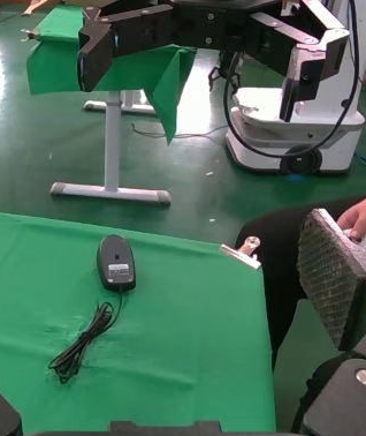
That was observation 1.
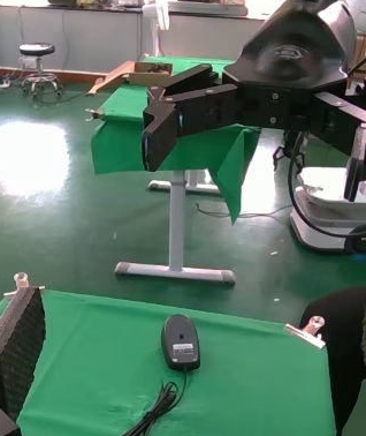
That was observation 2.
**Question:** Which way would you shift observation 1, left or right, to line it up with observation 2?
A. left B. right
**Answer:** B

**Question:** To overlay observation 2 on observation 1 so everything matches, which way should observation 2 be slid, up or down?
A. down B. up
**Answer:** B

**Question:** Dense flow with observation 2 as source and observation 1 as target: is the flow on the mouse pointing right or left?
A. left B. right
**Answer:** A

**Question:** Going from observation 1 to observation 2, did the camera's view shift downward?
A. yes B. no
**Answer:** B

